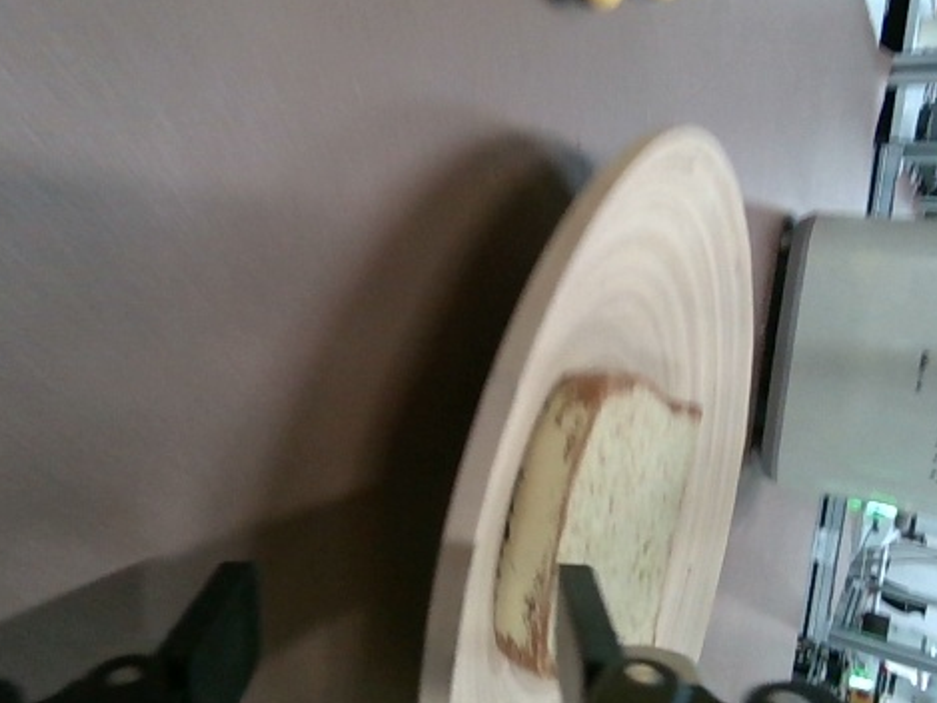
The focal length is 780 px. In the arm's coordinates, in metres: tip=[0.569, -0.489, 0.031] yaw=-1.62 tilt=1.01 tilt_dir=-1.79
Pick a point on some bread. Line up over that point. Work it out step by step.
Bread: at (600, 482)
Spot straight below the gripper: (276, 580)
Error right in the picture ≈ 0.093 m
Error up in the picture ≈ 0.000 m
Picture right, in the arm's axes = (cos(yaw), sin(yaw)) = (cos(-1.62), sin(-1.62)) = (-0.049, -0.999)
Picture up, in the arm's axes = (-sin(yaw), cos(yaw)) = (0.999, -0.049)
Move = error right × picture right + error up × picture up = 0.093 × (-0.049, -0.999) + 0.000 × (0.999, -0.049) = (-0.005, -0.093) m
New position = tip + move = (0.569, -0.489) + (-0.005, -0.093) = (0.564, -0.582) m
Distance to move = √((-0.005)² + (-0.093)²) = 0.093 m
Lined up before the move (within 0.02 m)? 0.093 ≥ 0.02, so no
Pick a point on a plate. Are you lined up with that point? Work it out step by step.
Plate: at (636, 288)
Spot straight below the gripper: (276, 580)
Error right in the picture ≈ 0.162 m
Error up in the picture ≈ 0.048 m
Picture right, in the arm's axes = (cos(yaw), sin(yaw)) = (cos(-1.62), sin(-1.62)) = (-0.049, -0.999)
Picture up, in the arm's axes = (-sin(yaw), cos(yaw)) = (0.999, -0.049)
Move = error right × picture right + error up × picture up = 0.162 × (-0.049, -0.999) + 0.048 × (0.999, -0.049) = (0.040, -0.164) m
New position = tip + move = (0.569, -0.489) + (0.040, -0.164) = (0.609, -0.653) m
Distance to move = √(0.040² + (-0.164)²) = 0.169 m
Lined up (within 0.02 m)? 0.169 ≥ 0.02, so no
